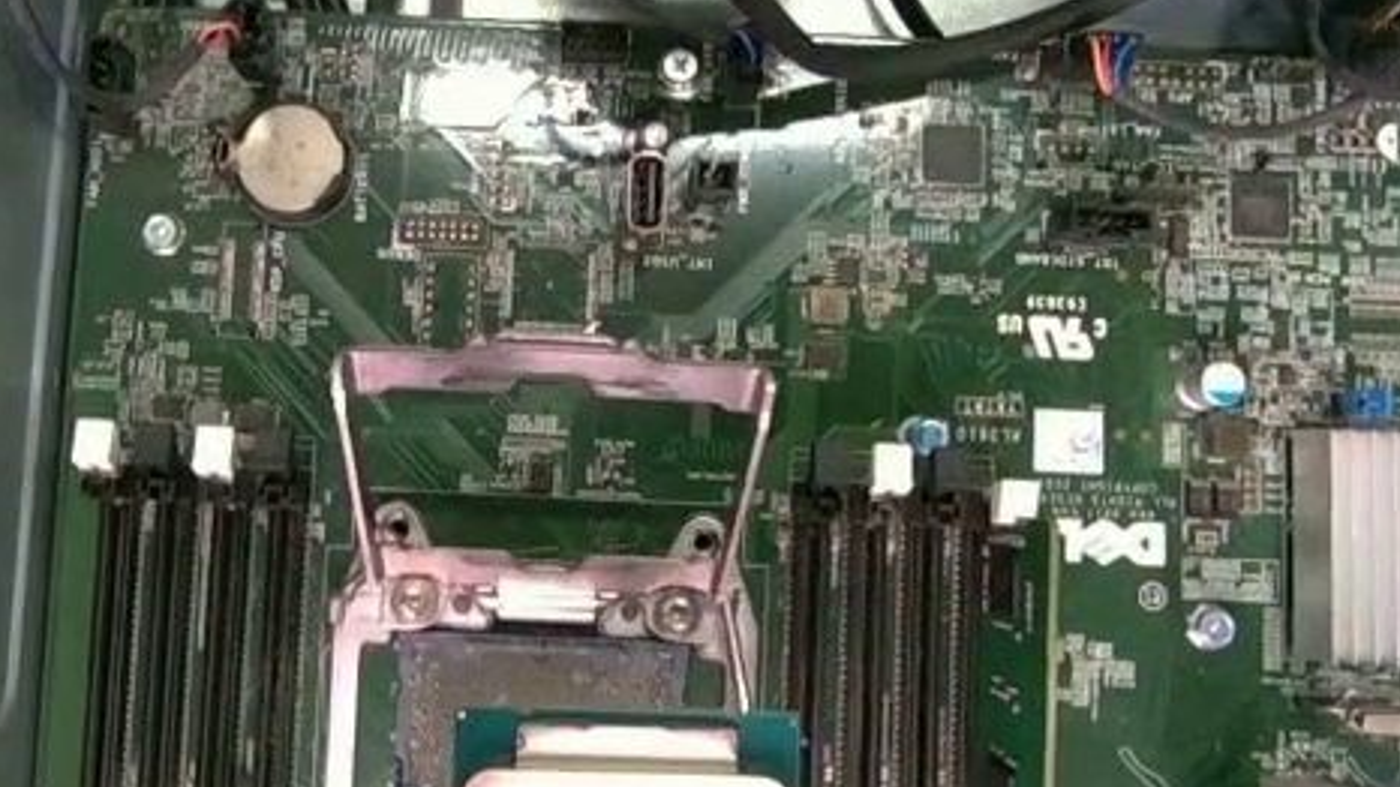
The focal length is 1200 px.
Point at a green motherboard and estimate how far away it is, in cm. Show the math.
Position in the image: (890, 364)
Opposite edges: (61, 494), (1286, 537)
Span in the image = √((1286 - 61)² + (537 - 494)²) = 1226 px
Real span ≈ 22.3 cm
Depth = focal length × real span / span in the image = 1200 × 22.3 / 1226 = 21.8 cm
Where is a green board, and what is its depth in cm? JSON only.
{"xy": [1001, 268], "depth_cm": 22.1}
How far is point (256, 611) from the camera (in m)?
0.213
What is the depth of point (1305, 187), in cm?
22.2
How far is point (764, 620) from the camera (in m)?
0.214
